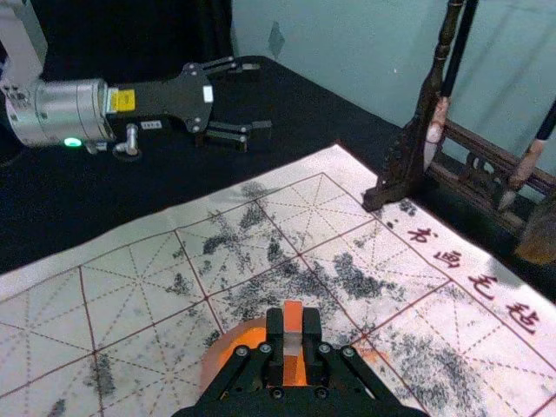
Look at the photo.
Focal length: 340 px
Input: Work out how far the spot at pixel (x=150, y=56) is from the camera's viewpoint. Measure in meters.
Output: 0.899
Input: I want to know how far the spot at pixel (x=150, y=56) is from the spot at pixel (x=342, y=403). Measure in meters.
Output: 0.988
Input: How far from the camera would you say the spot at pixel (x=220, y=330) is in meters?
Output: 0.285
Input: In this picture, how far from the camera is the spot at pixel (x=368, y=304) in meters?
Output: 0.294
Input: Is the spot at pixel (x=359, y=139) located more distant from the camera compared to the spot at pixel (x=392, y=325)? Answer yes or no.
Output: yes
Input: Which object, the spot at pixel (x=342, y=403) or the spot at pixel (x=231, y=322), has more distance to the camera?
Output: spot at pixel (x=231, y=322)
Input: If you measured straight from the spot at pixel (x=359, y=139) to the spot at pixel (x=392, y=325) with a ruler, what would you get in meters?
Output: 0.285
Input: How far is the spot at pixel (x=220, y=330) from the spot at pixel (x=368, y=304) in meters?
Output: 0.128
